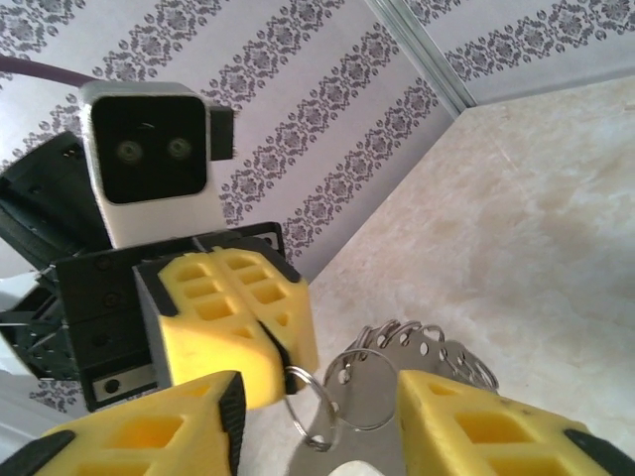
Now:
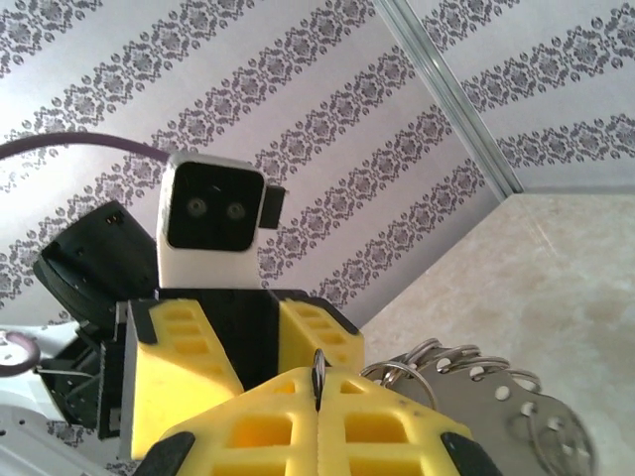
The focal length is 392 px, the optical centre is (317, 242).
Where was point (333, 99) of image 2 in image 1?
[270, 26]
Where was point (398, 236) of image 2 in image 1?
[356, 166]
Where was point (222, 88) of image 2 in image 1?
[147, 25]
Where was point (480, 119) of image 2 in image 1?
[426, 33]
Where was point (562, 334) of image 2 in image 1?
[516, 228]
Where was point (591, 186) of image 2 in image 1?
[540, 88]
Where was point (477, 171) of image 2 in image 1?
[429, 90]
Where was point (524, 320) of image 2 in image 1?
[481, 223]
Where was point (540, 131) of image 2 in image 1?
[486, 35]
